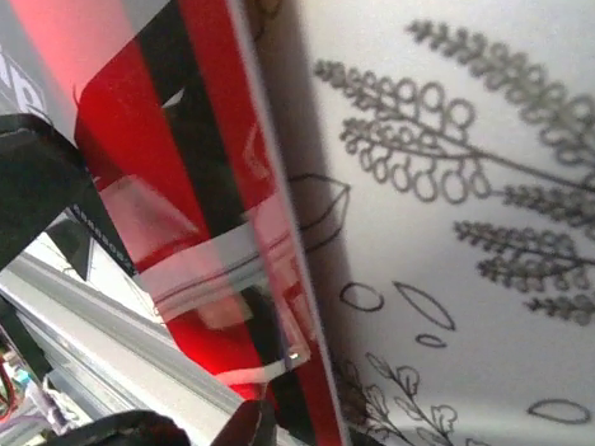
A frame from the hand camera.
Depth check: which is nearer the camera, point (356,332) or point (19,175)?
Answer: point (356,332)
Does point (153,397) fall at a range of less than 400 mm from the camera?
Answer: yes
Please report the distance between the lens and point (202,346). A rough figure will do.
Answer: around 97 mm
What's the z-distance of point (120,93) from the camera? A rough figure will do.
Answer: around 70 mm
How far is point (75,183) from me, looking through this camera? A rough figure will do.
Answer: around 90 mm
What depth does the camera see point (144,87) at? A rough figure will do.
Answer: around 64 mm
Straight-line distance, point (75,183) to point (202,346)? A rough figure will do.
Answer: around 35 mm
